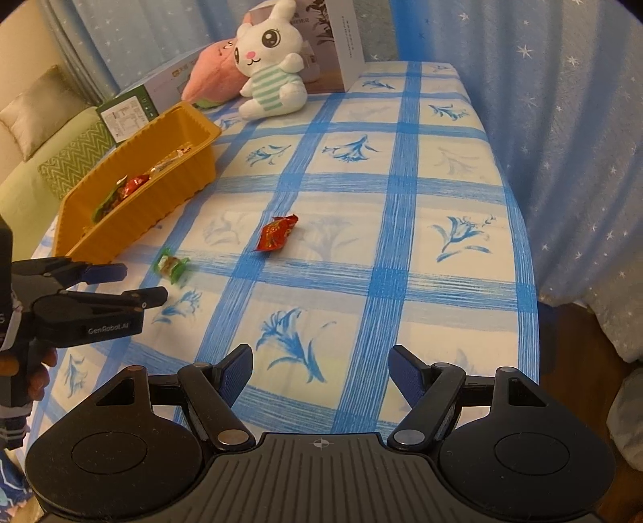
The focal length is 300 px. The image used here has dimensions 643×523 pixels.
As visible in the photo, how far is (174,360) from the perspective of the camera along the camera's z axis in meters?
0.228

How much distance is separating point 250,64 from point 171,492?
18.88 inches

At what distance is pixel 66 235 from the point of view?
0.315 m

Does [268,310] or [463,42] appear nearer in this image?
[268,310]

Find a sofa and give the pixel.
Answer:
(25, 194)

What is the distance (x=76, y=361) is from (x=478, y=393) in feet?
1.241

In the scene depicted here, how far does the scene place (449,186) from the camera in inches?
10.34

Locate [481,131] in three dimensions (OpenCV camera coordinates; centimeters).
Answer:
(20.1, -18.3, 30.5)

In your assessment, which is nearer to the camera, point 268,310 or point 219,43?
point 268,310

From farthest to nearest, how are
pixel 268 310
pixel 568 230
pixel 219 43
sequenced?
pixel 568 230, pixel 219 43, pixel 268 310

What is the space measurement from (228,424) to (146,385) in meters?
0.031

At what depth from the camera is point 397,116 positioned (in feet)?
1.151

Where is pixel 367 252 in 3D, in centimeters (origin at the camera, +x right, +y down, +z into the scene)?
(3.8, -2.2, 24.4)

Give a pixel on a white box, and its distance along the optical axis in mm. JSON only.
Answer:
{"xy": [342, 44], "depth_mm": 376}

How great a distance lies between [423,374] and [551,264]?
35.75 inches

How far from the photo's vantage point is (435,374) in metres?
0.093

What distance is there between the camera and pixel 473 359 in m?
0.177

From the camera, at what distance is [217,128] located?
298mm

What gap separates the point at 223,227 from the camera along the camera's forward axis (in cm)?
30.3
